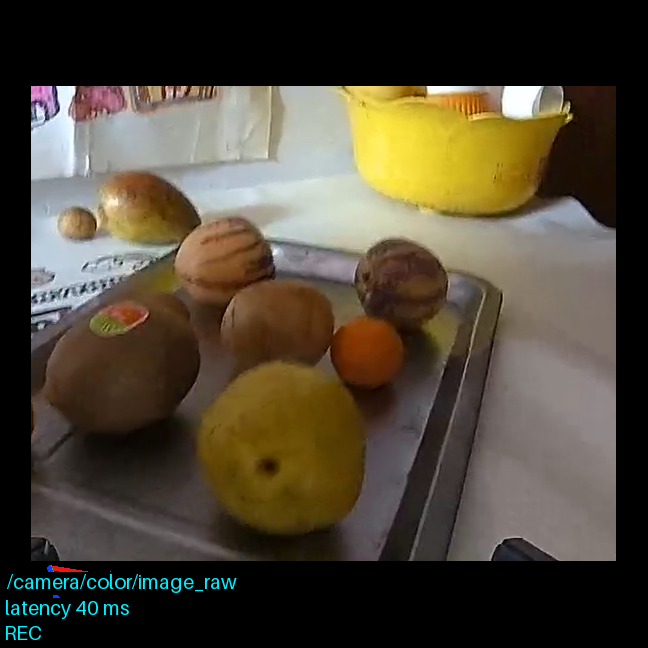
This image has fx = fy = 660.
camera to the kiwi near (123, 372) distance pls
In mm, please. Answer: 234 mm
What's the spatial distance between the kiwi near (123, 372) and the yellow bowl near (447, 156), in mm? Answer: 358 mm
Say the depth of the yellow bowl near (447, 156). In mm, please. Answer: 512 mm
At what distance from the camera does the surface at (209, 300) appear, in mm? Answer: 362 mm
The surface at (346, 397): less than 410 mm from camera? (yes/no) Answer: Yes
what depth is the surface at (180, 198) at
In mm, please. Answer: 454 mm
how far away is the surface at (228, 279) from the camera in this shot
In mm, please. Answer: 350 mm
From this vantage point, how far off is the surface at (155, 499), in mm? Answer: 225 mm
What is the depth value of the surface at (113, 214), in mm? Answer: 435 mm
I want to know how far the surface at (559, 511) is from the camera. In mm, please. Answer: 228 mm
